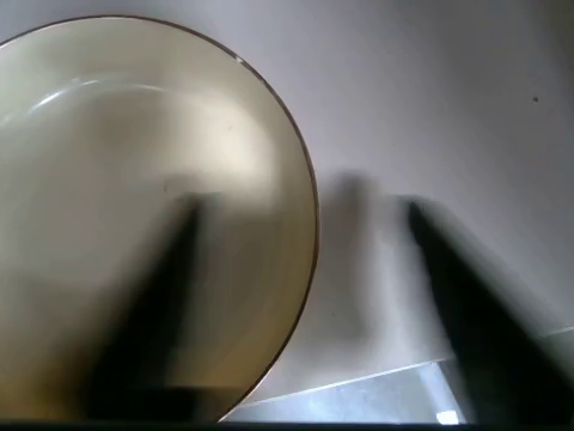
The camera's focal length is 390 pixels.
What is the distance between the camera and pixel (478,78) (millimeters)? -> 161 millimetres
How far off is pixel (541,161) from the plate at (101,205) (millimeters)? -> 174 millimetres
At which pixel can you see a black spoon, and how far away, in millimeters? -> no black spoon in view
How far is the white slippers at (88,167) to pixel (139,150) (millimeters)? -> white slippers not found
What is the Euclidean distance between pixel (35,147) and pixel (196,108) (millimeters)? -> 63 millimetres
